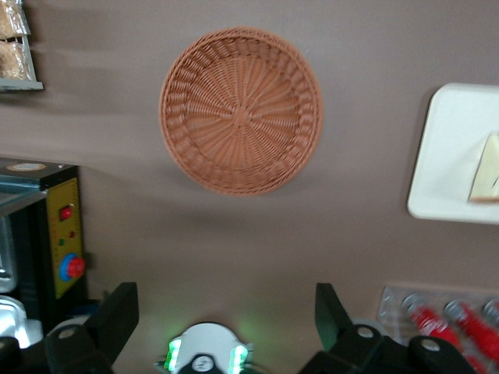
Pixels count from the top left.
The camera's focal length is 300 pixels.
**Find the true width of the wicker basket. No need to be exact. Use a full sentence.**
The width across the wicker basket works out to 29 centimeters.

**Can you tell how far the wicker basket is from the camera? No need to be exact. Use a full sentence.**
The range from the camera to the wicker basket is 58 centimeters.

